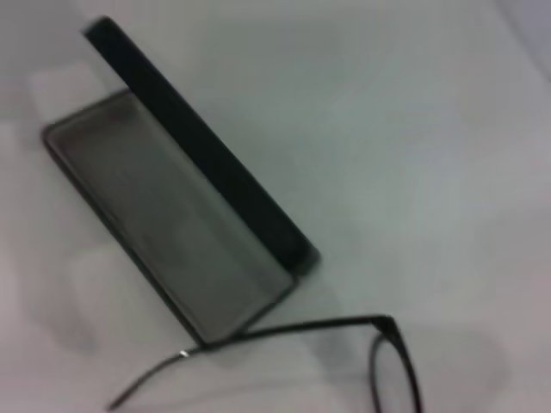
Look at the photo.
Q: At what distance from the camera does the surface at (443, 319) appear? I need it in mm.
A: From the viewpoint of this photo, the surface at (443, 319) is 332 mm away.
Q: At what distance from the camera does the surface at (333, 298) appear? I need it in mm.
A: From the viewpoint of this photo, the surface at (333, 298) is 322 mm away.
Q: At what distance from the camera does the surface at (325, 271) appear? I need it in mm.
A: From the viewpoint of this photo, the surface at (325, 271) is 328 mm away.
